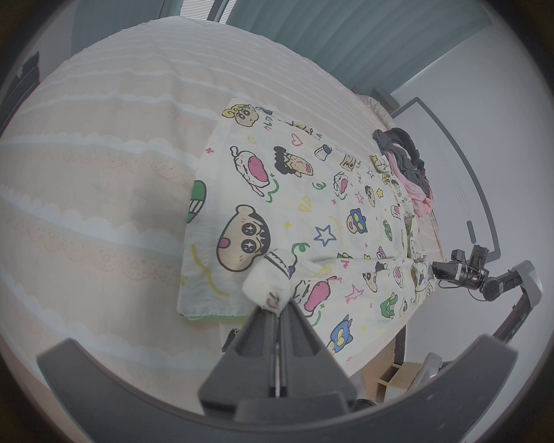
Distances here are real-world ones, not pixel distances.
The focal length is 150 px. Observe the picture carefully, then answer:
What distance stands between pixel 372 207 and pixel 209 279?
0.942 ft

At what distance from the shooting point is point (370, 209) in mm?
247

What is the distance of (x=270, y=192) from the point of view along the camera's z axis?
0.15 m

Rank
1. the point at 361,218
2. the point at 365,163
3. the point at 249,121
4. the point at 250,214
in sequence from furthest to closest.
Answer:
1. the point at 365,163
2. the point at 361,218
3. the point at 249,121
4. the point at 250,214

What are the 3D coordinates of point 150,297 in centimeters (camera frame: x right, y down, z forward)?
(-8.0, 4.8, 7.1)

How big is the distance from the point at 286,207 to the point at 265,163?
0.182ft

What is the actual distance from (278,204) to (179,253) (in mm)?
96

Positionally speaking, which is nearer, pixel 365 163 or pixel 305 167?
pixel 305 167

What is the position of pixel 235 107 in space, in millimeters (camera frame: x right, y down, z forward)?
(-54, -152, 166)

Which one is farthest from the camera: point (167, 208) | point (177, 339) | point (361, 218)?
point (361, 218)

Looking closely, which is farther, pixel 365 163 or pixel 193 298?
pixel 365 163

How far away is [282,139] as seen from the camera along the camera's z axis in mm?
189

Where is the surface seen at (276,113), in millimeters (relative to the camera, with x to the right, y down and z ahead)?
(0, -173, 207)

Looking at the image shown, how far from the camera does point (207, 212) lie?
10.9cm

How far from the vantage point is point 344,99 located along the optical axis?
0.54 meters

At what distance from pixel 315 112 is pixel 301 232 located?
11.89 inches

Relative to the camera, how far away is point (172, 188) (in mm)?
102

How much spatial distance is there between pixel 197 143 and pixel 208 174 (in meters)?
0.04

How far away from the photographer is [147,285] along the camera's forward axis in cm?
7.2

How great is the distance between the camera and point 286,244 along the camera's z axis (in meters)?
0.13

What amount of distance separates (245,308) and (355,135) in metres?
0.48

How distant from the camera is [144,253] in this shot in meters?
0.08

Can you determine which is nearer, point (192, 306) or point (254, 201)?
point (192, 306)
